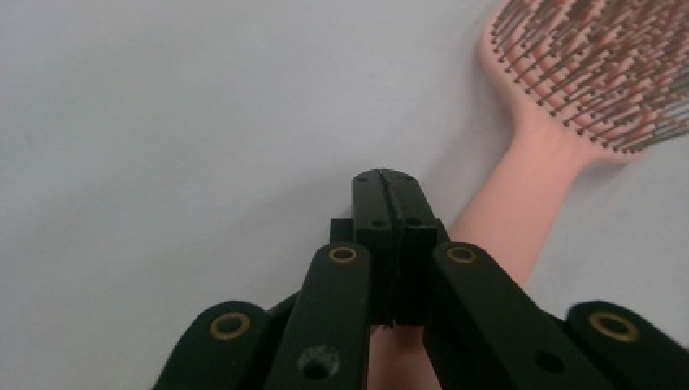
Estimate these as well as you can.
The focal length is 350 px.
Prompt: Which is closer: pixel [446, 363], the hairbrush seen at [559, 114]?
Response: Closer: pixel [446, 363]

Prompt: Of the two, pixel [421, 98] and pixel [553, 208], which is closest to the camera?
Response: It looks like pixel [553, 208] is nearer.

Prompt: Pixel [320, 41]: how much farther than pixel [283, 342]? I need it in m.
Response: 0.098 meters more distance.

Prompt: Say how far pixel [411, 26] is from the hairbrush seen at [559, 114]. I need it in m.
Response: My estimate is 0.075 meters.

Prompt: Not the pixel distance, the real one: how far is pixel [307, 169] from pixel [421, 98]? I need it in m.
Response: About 0.058 meters, straight-line.

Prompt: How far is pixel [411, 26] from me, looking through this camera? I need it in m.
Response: Looks like 0.157 meters.

